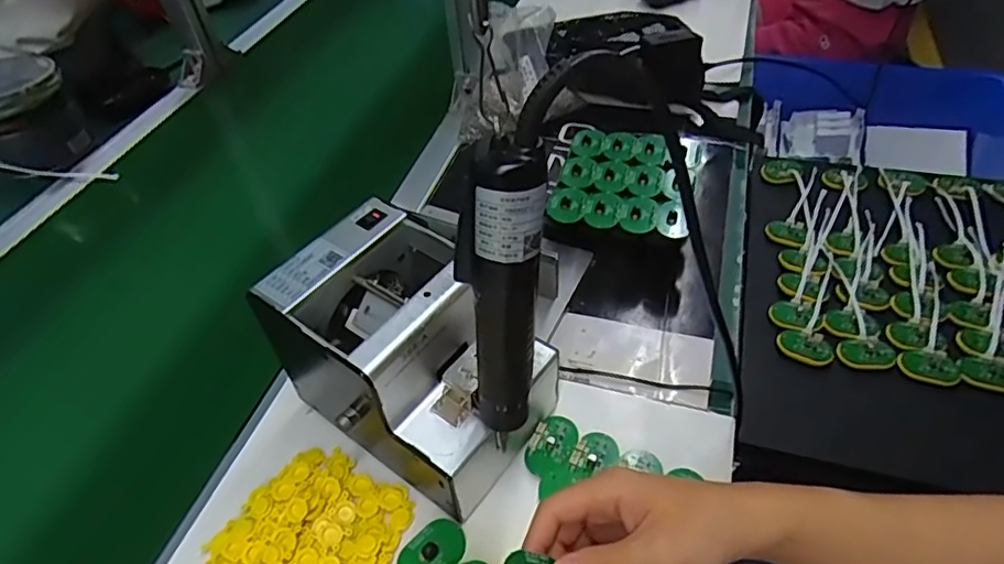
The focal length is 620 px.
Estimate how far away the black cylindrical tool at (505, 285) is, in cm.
34.5
